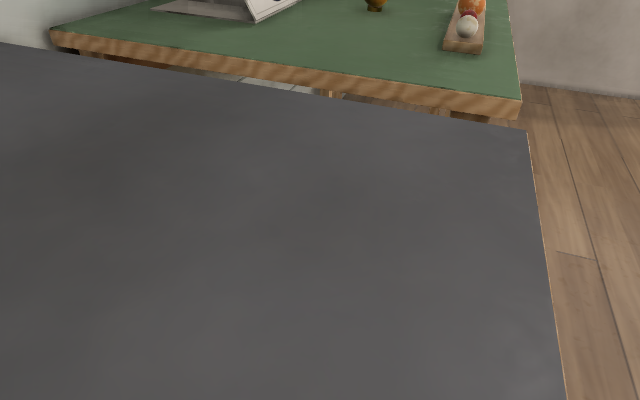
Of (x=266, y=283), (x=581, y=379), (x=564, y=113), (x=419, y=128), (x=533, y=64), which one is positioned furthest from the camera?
(x=533, y=64)

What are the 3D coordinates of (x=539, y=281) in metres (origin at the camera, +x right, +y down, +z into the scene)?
(0.115, 0.043, 0.210)

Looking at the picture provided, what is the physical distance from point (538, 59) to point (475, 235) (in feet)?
8.746

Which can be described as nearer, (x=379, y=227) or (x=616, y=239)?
(x=379, y=227)

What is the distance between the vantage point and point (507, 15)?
0.716m

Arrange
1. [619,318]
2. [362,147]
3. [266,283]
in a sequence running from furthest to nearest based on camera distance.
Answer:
[619,318]
[362,147]
[266,283]

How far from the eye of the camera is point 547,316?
0.192 m

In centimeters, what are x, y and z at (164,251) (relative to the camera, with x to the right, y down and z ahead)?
(-8.5, 2.8, 21.8)

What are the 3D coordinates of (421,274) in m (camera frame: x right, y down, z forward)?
(0.053, 0.039, 0.211)

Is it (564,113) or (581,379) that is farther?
(564,113)

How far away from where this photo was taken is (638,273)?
1.241m

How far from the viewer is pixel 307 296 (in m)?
0.197

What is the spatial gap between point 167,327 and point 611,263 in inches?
58.41

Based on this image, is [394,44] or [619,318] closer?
[394,44]

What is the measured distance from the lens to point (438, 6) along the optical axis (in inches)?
29.85

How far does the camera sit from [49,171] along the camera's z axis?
276 mm

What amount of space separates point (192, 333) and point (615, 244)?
1571 mm

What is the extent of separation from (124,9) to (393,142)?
0.570 meters

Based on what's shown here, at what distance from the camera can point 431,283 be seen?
0.206 m

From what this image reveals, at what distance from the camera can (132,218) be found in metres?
0.239

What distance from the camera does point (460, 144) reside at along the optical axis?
1.070 feet

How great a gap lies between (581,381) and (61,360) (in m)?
1.131

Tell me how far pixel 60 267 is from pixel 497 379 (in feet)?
0.704
